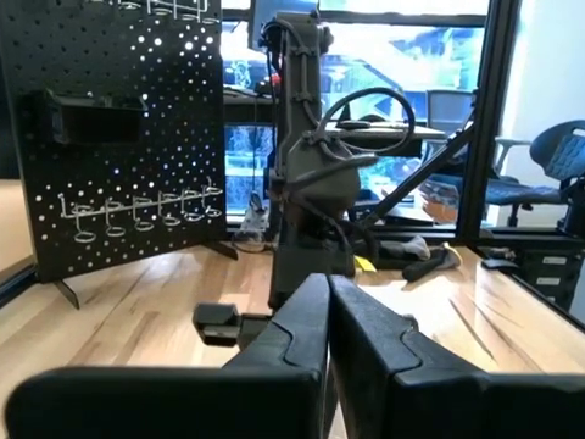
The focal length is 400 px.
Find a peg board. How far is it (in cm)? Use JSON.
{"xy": [85, 48], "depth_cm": 48.7}
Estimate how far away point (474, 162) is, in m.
0.726
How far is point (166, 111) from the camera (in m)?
0.570
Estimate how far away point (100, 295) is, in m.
0.534
